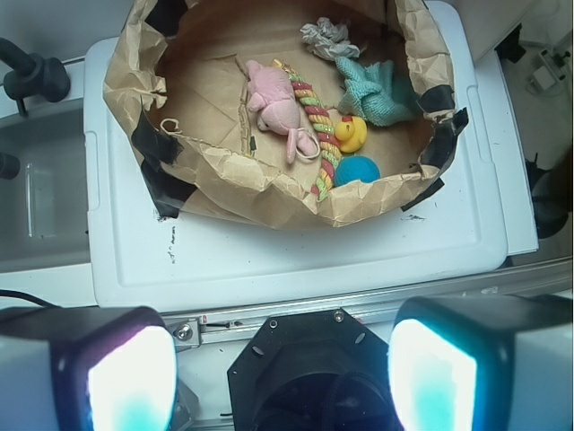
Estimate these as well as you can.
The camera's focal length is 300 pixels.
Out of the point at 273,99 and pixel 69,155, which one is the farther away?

Pixel 69,155, by depth.

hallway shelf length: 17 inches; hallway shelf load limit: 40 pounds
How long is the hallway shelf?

17 inches

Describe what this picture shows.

A robot's gripper camera looks down at an open brown paper bag holding several small toys and a teal cloth-like item, resting on a white surface beside a sink.

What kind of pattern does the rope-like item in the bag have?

It has twisted bands of red, yellow and green.

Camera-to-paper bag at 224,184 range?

Looks like 18 cm.

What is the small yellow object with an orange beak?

It is a toy duck.

